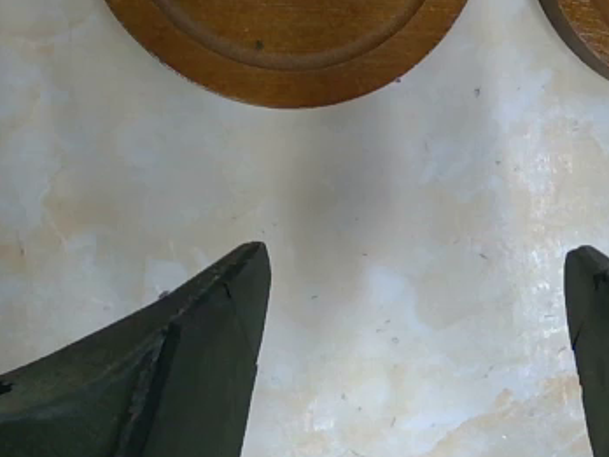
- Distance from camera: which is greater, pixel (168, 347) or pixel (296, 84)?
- Pixel (296, 84), it's more distant.
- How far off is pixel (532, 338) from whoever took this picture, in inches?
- It's about 8.5 in away.
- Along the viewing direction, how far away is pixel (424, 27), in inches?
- 7.4 in or so.
